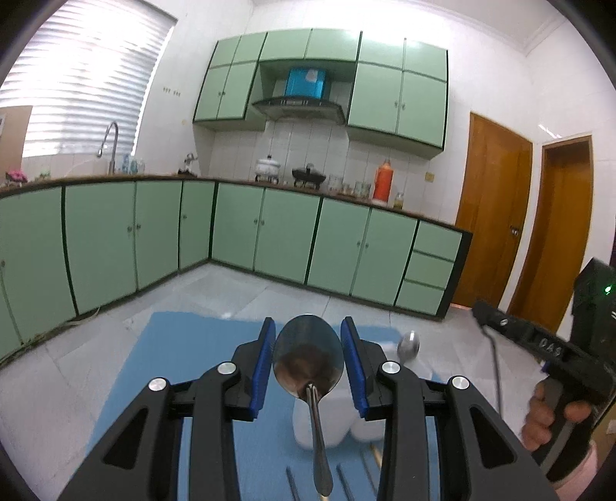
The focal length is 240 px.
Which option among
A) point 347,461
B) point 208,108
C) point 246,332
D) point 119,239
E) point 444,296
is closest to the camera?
point 347,461

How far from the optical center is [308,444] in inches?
9.02

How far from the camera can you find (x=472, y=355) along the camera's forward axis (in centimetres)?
128.0

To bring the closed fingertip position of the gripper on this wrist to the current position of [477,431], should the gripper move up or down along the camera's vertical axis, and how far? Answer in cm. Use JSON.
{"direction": "down", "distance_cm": 1.8}

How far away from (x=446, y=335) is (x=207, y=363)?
1734mm

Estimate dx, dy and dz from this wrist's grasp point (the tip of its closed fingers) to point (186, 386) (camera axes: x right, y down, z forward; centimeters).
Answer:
(-4.2, 0.8, -6.4)

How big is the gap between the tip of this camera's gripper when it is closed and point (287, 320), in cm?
134.7

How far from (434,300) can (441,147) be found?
1.190 metres

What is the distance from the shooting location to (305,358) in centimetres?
9.5

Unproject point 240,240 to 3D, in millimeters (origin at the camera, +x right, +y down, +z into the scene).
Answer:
(-567, -191, 1932)

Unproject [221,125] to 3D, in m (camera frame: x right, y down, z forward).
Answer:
(-0.858, -1.379, 1.960)

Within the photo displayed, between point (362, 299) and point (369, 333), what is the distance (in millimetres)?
1321

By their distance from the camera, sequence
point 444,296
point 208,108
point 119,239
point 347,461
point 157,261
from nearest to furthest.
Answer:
point 347,461 → point 119,239 → point 157,261 → point 444,296 → point 208,108

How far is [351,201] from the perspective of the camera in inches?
64.02

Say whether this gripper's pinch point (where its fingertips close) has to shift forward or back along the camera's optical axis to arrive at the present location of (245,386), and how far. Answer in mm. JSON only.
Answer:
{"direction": "back", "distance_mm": 62}

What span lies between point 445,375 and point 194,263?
201.7 cm

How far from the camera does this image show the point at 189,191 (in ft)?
5.068

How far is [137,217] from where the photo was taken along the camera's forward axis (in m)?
1.120

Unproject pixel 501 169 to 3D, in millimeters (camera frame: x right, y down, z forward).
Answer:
(1955, -949, 1646)

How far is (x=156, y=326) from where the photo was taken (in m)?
0.379

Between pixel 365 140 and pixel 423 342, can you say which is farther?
pixel 365 140

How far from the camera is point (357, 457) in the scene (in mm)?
218

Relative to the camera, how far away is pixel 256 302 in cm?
157.6

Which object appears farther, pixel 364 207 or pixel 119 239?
pixel 364 207

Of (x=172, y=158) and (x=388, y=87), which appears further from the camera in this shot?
(x=172, y=158)

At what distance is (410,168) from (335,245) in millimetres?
1063

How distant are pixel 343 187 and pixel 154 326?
1672 mm
